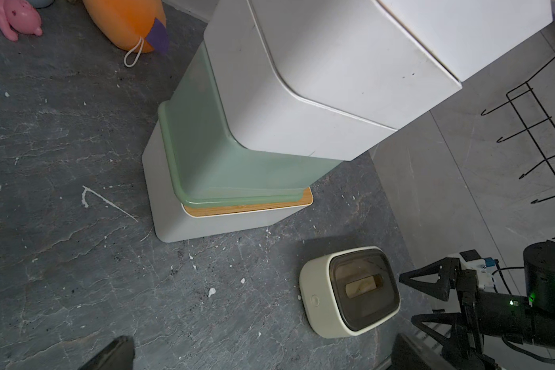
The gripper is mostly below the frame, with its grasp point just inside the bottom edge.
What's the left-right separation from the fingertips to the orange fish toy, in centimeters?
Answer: left 18.5 cm
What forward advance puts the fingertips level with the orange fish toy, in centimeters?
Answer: approximately 34.9 cm
